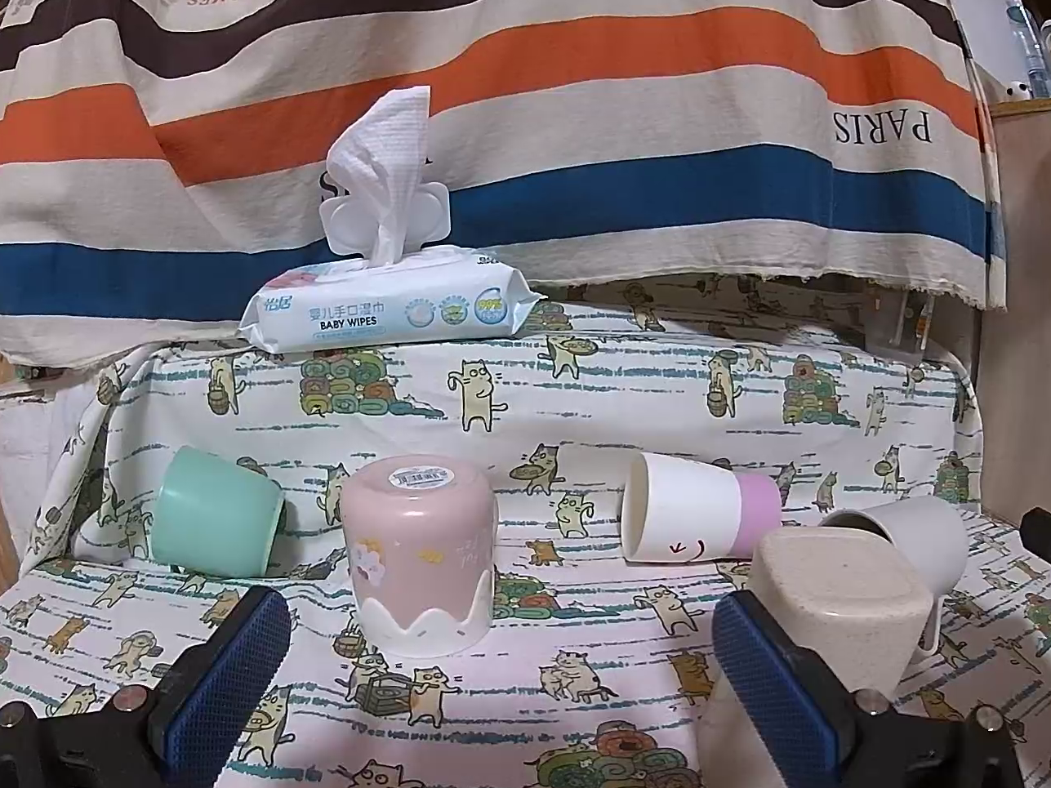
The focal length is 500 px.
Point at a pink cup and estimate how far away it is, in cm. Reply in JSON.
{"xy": [420, 514], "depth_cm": 23.6}
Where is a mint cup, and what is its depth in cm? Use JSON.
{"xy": [215, 514], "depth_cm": 30.7}
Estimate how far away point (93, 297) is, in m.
0.311
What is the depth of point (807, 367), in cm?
38.5
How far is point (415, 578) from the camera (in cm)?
24.0
